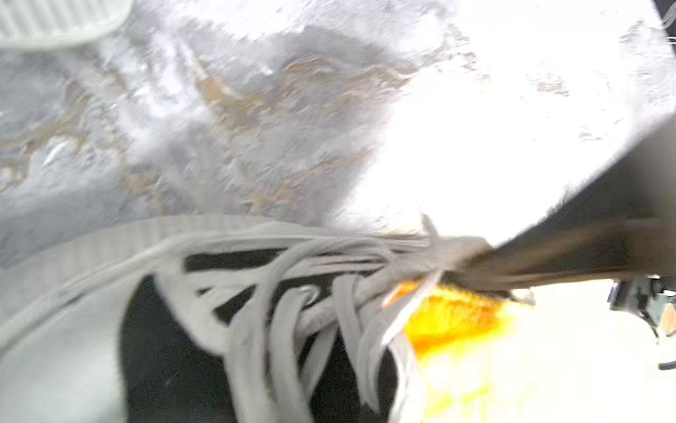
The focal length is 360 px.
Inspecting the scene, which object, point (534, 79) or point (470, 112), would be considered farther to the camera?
point (534, 79)

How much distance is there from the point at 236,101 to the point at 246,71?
0.016 metres

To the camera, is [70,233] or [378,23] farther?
[378,23]

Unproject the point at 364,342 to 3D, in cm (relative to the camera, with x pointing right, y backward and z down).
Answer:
(0.8, -10.1, 3.4)

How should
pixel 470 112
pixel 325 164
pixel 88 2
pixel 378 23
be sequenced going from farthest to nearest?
pixel 470 112 > pixel 378 23 > pixel 325 164 > pixel 88 2

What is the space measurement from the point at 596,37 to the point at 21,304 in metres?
0.445

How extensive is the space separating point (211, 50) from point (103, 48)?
0.132 ft

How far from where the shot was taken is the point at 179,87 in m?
0.174

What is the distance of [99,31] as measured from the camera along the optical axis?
0.151 meters

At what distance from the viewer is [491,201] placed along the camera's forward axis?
0.246 m

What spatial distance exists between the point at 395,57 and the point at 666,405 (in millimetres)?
426

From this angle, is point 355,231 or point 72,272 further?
point 355,231

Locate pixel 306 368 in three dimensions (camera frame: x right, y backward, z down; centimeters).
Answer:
(-1.0, -12.2, 4.9)

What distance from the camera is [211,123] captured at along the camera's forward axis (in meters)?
0.178

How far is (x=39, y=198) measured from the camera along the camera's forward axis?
152 millimetres

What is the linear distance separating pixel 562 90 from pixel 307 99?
0.235 metres

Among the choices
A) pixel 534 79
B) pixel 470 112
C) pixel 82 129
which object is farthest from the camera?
pixel 534 79

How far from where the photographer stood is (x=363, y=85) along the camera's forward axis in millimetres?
212

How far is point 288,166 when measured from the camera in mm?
190

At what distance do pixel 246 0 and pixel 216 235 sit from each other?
10.9cm

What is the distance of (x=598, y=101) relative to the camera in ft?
1.033

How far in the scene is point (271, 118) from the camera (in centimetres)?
18.8

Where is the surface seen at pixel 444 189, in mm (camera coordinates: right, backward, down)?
(71, -230, -13)
